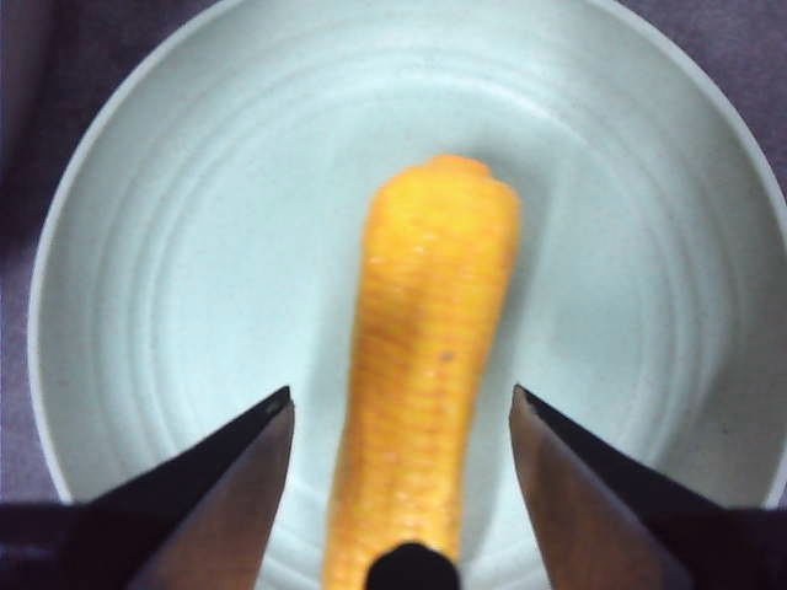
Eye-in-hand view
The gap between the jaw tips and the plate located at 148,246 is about nine centimetres.
